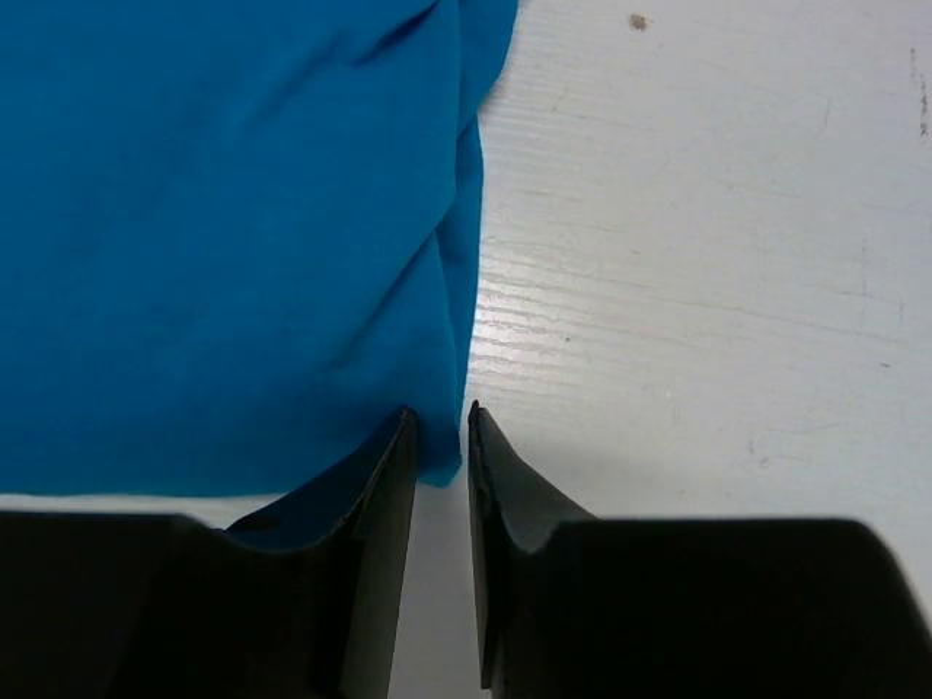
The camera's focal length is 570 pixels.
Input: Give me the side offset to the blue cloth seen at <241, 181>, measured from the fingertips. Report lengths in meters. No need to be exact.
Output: 0.06 left
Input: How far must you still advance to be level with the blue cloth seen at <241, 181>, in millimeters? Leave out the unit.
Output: 60
